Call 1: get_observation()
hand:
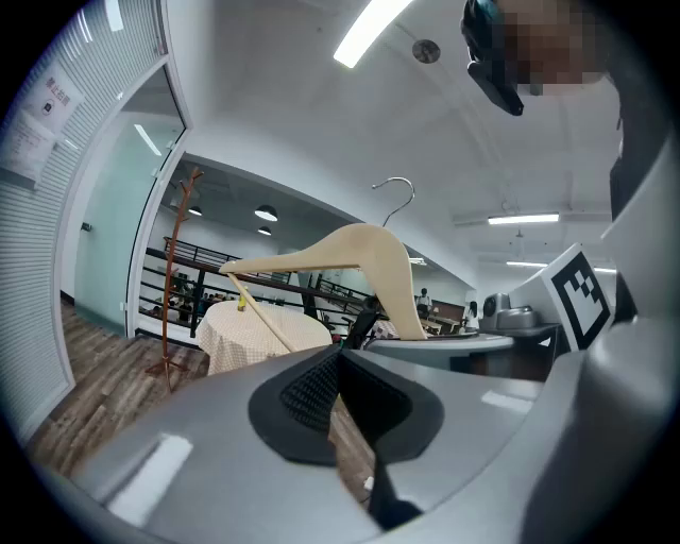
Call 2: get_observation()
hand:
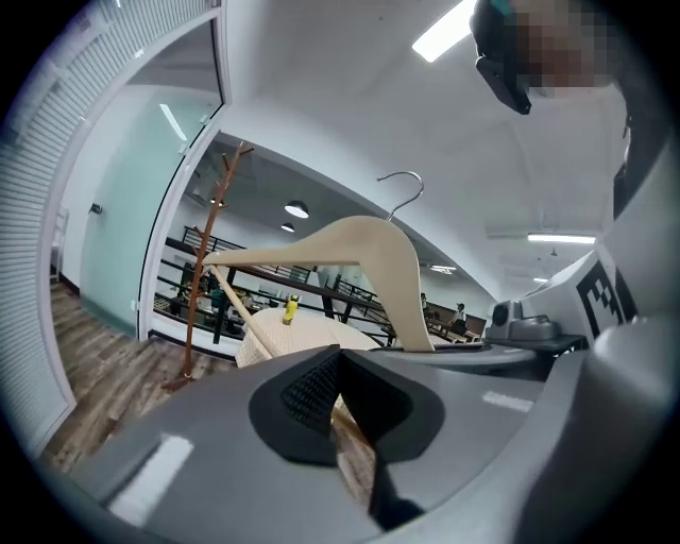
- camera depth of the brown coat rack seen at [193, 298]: 0.73 m.
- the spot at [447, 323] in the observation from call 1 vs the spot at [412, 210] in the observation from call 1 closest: The spot at [412, 210] in the observation from call 1.
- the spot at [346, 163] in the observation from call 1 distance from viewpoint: 2.31 m.
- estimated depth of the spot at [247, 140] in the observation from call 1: 1.58 m.
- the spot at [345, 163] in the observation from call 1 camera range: 2.30 m.
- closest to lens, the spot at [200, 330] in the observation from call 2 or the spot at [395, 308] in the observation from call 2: The spot at [395, 308] in the observation from call 2.
